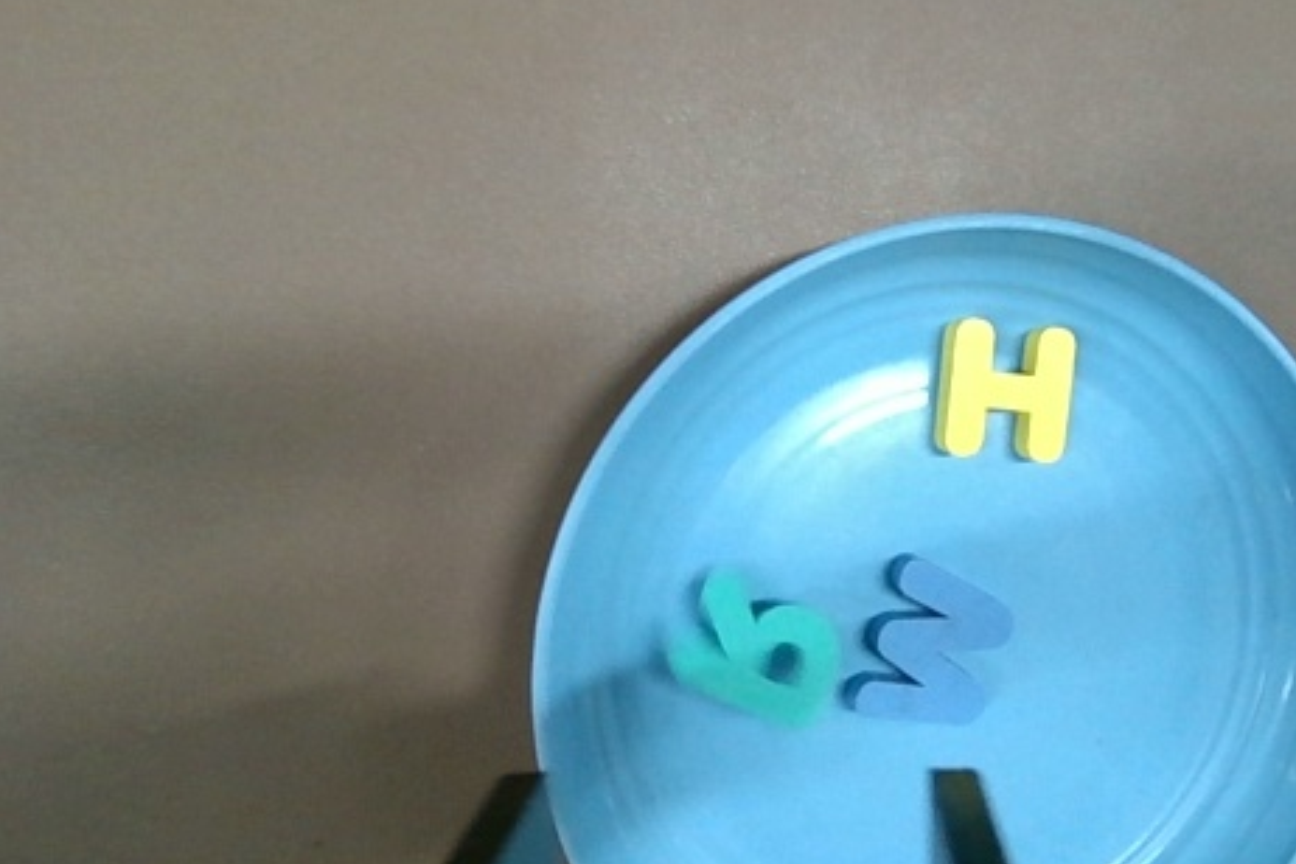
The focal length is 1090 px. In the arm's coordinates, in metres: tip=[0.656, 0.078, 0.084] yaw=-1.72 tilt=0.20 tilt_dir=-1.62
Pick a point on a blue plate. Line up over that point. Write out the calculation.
Blue plate: at (1162, 730)
Going straight down, the gripper lands at: (688, 654)
Error right in the image ≈ 0.120 m
Error up in the image ≈ -0.031 m
Image right, in the arm's axes = (cos(yaw), sin(yaw)) = (cos(-1.72), sin(-1.72)) = (-0.149, -0.989)
Image up, in the arm's axes = (-sin(yaw), cos(yaw)) = (0.989, -0.149)
Move = error right × image right + error up × image up = 0.120 × (-0.149, -0.989) + (-0.031) × (0.989, -0.149) = (-0.049, -0.114) m
Target = tip + move = (0.656, 0.078) + (-0.049, -0.114) = (0.607, -0.036) m
Distance to move = √((-0.049)² + (-0.114)²) = 0.124 m
Lined up to begin with (within 0.02 m)? 0.124 ≥ 0.02, so no
